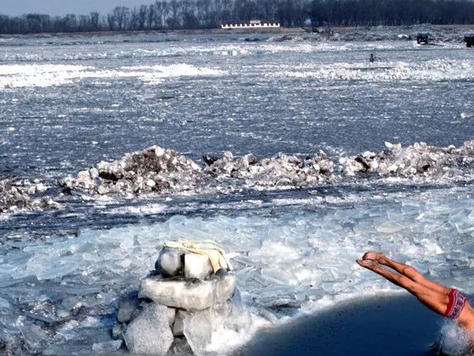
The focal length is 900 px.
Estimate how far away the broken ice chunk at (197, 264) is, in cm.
769.1
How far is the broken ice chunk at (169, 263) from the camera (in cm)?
767.2
